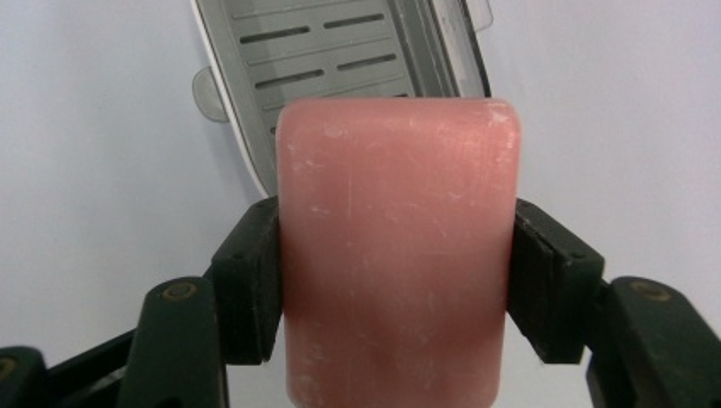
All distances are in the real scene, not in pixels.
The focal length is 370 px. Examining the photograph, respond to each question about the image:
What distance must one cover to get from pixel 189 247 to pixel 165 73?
0.256ft

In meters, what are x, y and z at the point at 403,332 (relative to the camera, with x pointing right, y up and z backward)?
(0.010, -0.028, -0.082)

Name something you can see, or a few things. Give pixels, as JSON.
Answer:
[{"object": "grey slotted soap dish", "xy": [340, 51]}]

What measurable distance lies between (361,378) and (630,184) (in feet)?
0.587

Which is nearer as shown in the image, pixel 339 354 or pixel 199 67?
pixel 339 354

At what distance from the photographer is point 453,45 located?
16.7cm

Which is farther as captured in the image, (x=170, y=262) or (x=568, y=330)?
(x=170, y=262)

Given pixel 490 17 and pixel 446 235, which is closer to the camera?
pixel 446 235

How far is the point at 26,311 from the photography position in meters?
0.163

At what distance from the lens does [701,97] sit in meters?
0.188

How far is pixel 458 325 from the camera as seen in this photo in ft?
0.268

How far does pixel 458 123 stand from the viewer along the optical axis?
74 millimetres

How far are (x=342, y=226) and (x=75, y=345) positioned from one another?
6.45 inches

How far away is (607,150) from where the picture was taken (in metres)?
0.185

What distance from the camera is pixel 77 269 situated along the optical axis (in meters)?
0.164

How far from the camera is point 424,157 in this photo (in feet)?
0.245

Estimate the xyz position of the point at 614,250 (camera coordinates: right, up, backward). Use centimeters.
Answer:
(13.1, -2.4, -18.8)

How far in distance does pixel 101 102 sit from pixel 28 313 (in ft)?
0.325
